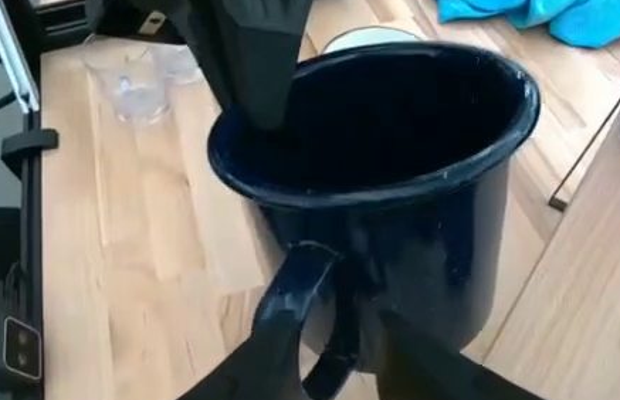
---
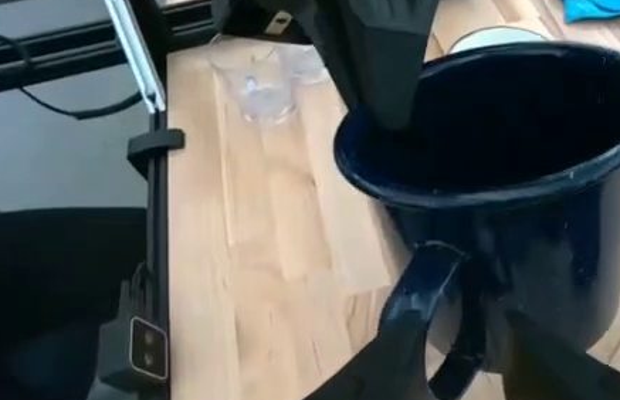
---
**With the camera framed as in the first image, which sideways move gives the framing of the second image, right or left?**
left

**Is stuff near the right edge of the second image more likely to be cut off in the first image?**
no

